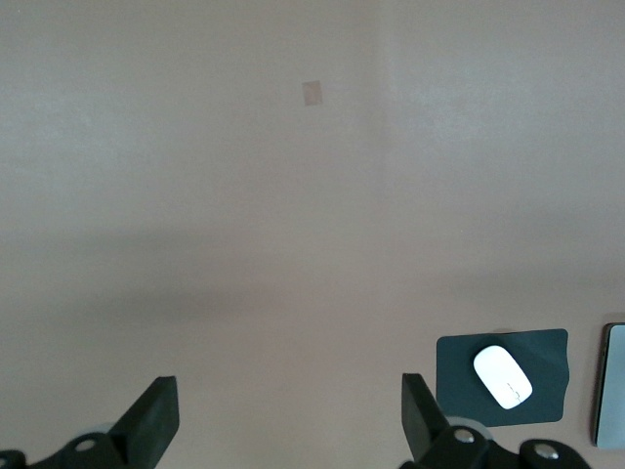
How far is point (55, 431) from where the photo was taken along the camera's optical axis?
0.570 meters

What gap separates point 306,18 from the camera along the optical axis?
47.7 centimetres

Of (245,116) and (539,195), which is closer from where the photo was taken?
(245,116)

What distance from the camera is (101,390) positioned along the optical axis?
0.561 m

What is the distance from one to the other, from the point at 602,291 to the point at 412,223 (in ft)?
1.027

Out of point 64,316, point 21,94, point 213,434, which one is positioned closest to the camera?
point 21,94

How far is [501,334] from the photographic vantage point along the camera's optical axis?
57.0cm

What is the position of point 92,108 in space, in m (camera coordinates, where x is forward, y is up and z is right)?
(0.488, 0.169, -0.290)

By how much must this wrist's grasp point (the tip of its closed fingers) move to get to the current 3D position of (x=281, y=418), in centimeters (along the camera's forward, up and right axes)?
(41.9, -21.6, -4.2)

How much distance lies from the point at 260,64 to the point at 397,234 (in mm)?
293

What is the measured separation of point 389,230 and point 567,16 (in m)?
0.360

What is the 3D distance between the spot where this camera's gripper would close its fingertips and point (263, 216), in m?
0.376

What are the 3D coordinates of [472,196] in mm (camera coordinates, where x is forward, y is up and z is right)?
(530, 59, 220)

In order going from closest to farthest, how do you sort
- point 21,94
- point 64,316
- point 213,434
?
1. point 21,94
2. point 64,316
3. point 213,434

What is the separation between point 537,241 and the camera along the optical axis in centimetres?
54.6

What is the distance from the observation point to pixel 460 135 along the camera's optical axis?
513mm

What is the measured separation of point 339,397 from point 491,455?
0.514 metres

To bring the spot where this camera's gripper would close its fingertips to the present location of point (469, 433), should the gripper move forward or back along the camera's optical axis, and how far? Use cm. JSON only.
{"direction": "back", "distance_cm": 6.1}

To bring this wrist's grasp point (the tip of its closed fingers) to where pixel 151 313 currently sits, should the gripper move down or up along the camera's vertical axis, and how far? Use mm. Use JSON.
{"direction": "down", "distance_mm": 45}

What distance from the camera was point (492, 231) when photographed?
1.772ft

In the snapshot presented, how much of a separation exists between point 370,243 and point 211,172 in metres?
0.240

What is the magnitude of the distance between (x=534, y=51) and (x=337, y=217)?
0.341m

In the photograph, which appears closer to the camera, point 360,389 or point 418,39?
point 418,39

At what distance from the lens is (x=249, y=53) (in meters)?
0.483

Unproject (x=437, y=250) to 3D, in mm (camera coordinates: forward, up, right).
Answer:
(542, -17, 176)

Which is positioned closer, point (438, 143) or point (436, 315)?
point (438, 143)

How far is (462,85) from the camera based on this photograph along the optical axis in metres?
0.501
